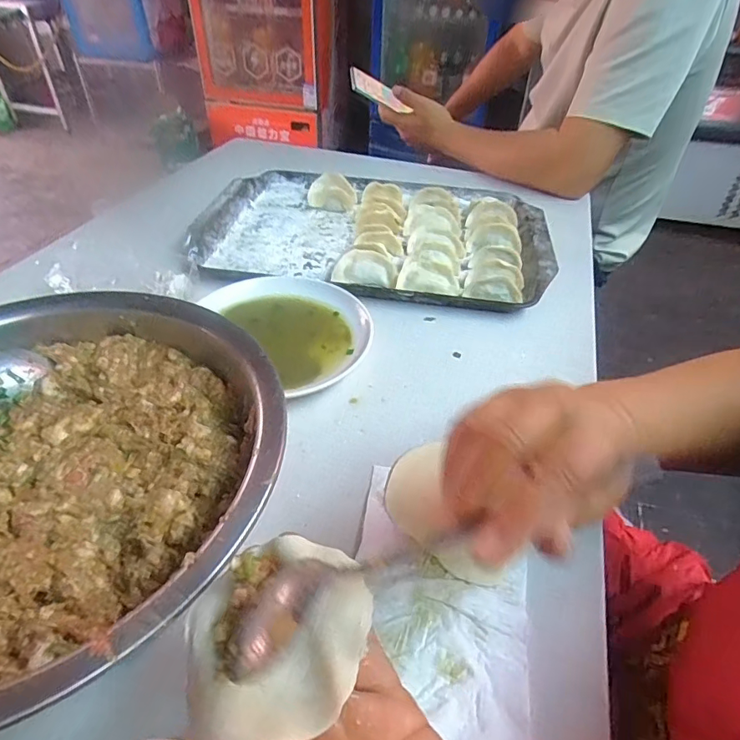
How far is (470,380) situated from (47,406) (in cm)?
32.3

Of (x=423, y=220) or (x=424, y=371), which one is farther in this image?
(x=423, y=220)

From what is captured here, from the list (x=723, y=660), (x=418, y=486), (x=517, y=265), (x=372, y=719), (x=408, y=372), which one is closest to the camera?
(x=372, y=719)

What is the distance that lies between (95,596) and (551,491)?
220 millimetres

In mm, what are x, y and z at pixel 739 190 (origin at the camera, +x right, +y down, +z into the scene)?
(1501, -728, 1977)

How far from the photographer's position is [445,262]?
1.740 ft

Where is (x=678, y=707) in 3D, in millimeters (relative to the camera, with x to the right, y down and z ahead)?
(162, 178, 256)

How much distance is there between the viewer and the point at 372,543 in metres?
0.31

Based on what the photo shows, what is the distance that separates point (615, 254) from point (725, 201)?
148.0 centimetres

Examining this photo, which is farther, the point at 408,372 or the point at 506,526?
the point at 408,372

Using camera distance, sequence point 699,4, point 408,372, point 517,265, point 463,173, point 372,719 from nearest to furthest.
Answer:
point 372,719 < point 408,372 < point 517,265 < point 699,4 < point 463,173

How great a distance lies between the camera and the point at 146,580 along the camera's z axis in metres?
0.25

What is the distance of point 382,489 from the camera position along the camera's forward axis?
13.57 inches

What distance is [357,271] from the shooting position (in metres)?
0.53

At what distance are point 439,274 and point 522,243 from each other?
133 millimetres

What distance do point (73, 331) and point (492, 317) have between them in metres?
0.37

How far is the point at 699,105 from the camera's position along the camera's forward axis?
0.75 meters

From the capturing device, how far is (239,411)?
0.32 m

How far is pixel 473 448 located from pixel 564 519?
4.4 centimetres

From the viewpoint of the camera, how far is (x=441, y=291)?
50.8 cm

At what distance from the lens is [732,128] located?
6.441ft

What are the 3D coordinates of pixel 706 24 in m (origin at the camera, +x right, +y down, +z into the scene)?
(0.428, -0.440, 0.620)

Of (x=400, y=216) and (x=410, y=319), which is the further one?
(x=400, y=216)
